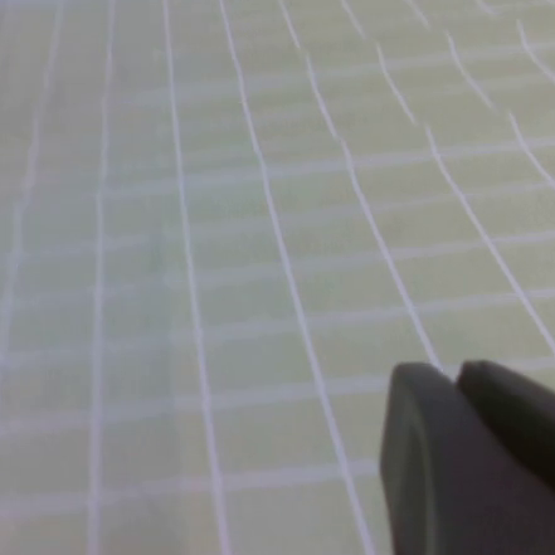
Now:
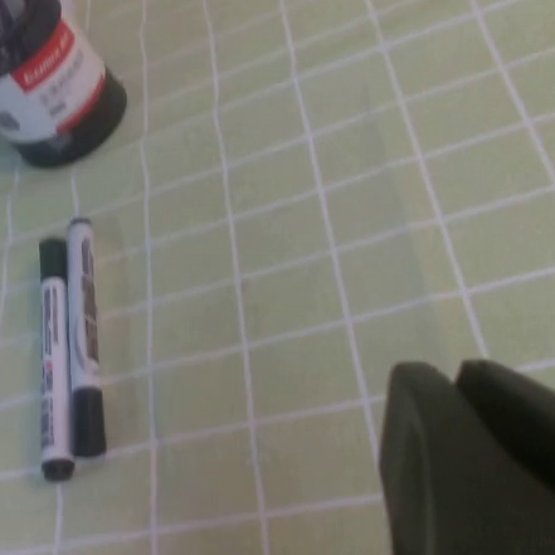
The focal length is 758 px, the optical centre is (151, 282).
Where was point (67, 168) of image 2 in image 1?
out of view
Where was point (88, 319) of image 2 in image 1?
out of view
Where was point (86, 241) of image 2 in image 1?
out of view
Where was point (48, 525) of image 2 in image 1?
out of view
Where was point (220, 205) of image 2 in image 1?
[6, 289]
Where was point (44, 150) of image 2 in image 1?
out of view
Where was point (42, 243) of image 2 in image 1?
out of view
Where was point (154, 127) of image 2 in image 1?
out of view
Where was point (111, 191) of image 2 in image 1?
out of view
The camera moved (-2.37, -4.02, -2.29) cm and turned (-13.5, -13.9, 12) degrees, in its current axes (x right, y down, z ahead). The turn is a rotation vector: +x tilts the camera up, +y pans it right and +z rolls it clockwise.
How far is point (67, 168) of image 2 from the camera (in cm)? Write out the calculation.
In image 1: out of view, so can't triangulate
Depth by eye: about 48.0 cm
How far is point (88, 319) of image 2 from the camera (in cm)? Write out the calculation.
In image 1: out of view, so can't triangulate
Depth by eye: about 38.6 cm
